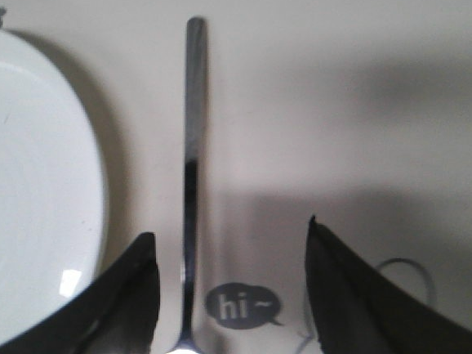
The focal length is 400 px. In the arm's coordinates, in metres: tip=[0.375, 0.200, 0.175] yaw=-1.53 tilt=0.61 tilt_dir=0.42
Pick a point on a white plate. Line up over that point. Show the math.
White plate: at (35, 178)
Going straight down, the gripper lands at: (266, 250)
Gap right in the image ≈ -0.110 m
Gap up in the image ≈ 0.035 m
Image right, in the arm's axes = (cos(yaw), sin(yaw)) = (cos(-1.53), sin(-1.53)) = (0.041, -0.999)
Image up, in the arm's axes = (-sin(yaw), cos(yaw)) = (0.999, 0.041)
Move = gap right · image right + gap up · image up = -0.110 · (0.041, -0.999) + 0.035 · (0.999, 0.041) = (0.030, 0.111) m
Target = tip + move = (0.375, 0.200) + (0.030, 0.111) = (0.405, 0.311) m
Length of the move = √(0.030² + 0.111²) = 0.115 m
Lined up to begin with (within 0.02 m)? 0.115 ≥ 0.02, so no
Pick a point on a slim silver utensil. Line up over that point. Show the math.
Slim silver utensil: at (197, 39)
Going straight down, the gripper lands at: (266, 250)
Gap right in the image ≈ -0.028 m
Gap up in the image ≈ 0.095 m
Image right, in the arm's axes = (cos(yaw), sin(yaw)) = (cos(-1.53), sin(-1.53)) = (0.041, -0.999)
Image up, in the arm's axes = (-sin(yaw), cos(yaw)) = (0.999, 0.041)
Move = gap right · image right + gap up · image up = -0.028 · (0.041, -0.999) + 0.095 · (0.999, 0.041) = (0.094, 0.032) m
Target = tip + move = (0.375, 0.200) + (0.094, 0.032) = (0.469, 0.232) m
Length of the move = √(0.094² + 0.032²) = 0.099 m
Lined up to begin with (within 0.02 m)? 0.099 ≥ 0.02, so no
